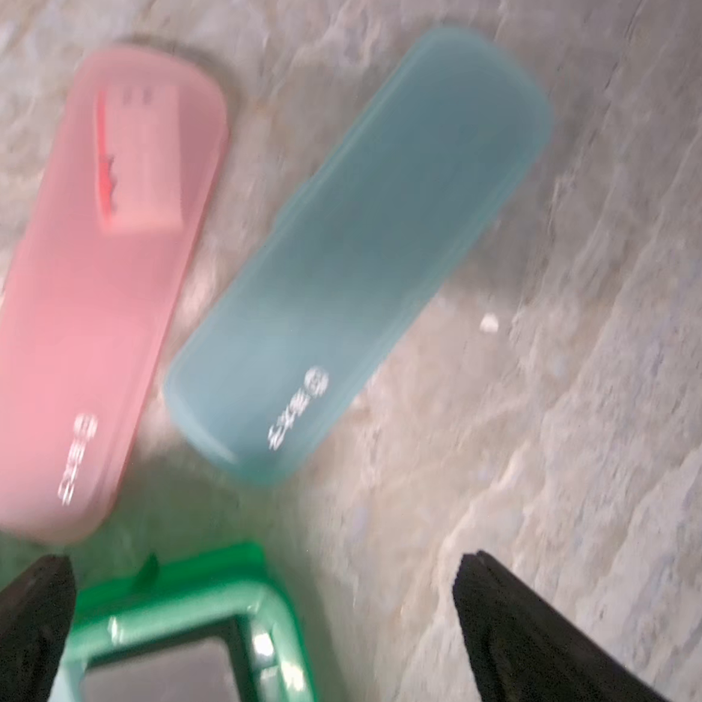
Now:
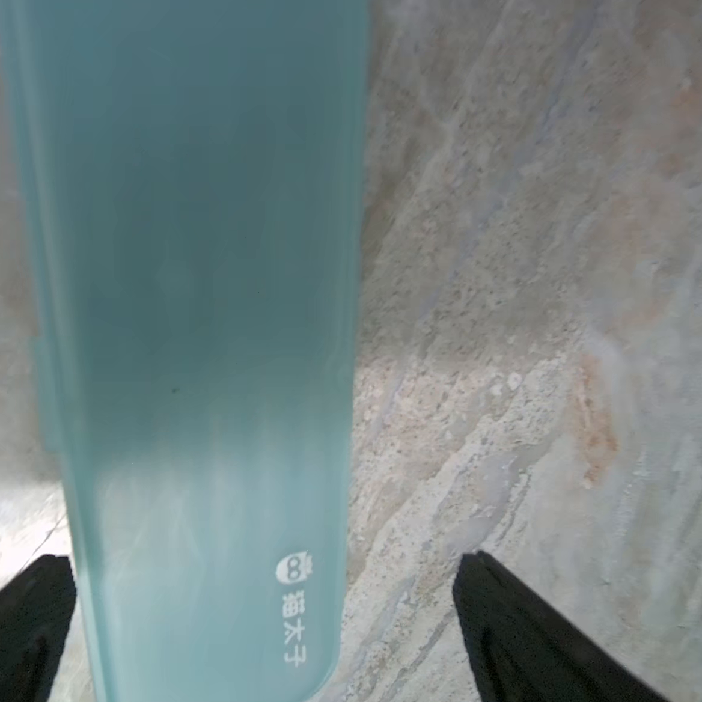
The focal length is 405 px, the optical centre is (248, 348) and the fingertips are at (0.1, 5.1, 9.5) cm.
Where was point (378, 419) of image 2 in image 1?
[625, 416]
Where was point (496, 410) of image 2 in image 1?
out of view
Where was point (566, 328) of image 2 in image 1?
out of view
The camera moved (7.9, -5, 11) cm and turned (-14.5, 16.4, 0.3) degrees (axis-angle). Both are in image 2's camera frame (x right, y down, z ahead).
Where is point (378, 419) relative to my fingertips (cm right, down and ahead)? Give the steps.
Same point in image 1: (625, 416)
Lens distortion: small
Corrected for the turn = (625, 416) rotated by (14.5, -16.4, -0.3) degrees = (448, 308)
Disparity in y = 308 - 419 = -111 px
Pixels from centre = 308 - 348 = -40 px
Depth = (focal length · move down - pixels from centre · move ahead) / disparity = (405 · (-5) - (-40) · 11) / (-111) = (-2025 - (-440)) / (-111) = -1585 / (-111) = 14.3 cm
Right of the camera ≈ 4.6 cm
Down from the camera ≈ 2.3 cm
Offset = (right, down, depth) - fingertips = (4.6, 2.3, 14.3) - (0.1, 5.1, 9.5) = (4.5, -2.8, 4.8) cm
Would closing now pinch that exact spot? no
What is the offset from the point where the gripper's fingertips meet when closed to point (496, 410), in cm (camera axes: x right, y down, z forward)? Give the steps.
Same point in image 1: out of view, so can't triangulate
Estimated depth ≈ 15.5 cm
Right of the camera ≈ 9.5 cm
Down from the camera ≈ 2.2 cm
Offset = (right, down, depth) - fingertips = (9.5, 2.2, 15.5) - (0.1, 5.1, 9.5) = (9.4, -2.9, 6.0) cm
Would closing now pinch that exact spot? no
